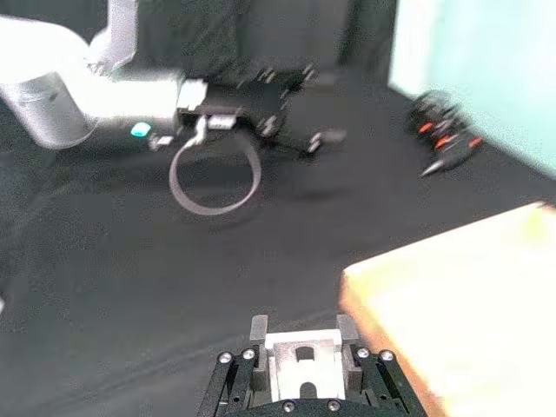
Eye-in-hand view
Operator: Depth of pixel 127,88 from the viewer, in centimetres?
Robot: Roughly 29.1cm
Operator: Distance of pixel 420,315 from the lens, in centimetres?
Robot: Roughly 26.8cm
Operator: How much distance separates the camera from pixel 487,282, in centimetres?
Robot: Roughly 29.2cm
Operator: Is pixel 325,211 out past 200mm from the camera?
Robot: Yes
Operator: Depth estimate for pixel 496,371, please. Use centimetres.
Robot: Roughly 23.3cm
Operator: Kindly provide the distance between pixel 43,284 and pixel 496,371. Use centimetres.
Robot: Roughly 36.6cm
